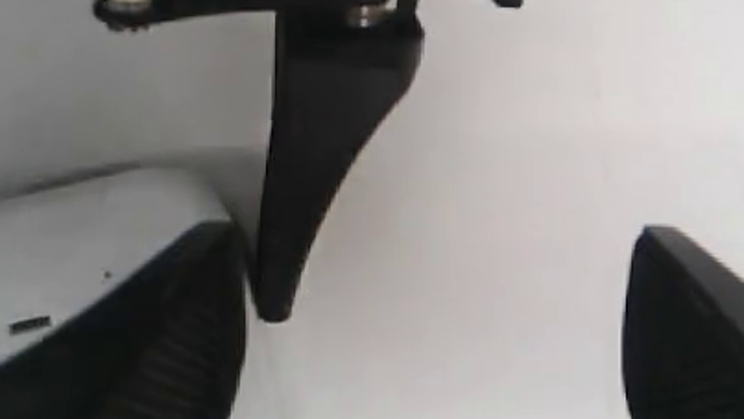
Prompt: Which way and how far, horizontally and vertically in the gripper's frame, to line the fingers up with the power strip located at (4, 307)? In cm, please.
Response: 8.0 cm left, then 2.7 cm down

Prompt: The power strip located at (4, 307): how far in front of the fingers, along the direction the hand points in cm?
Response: 4.7 cm

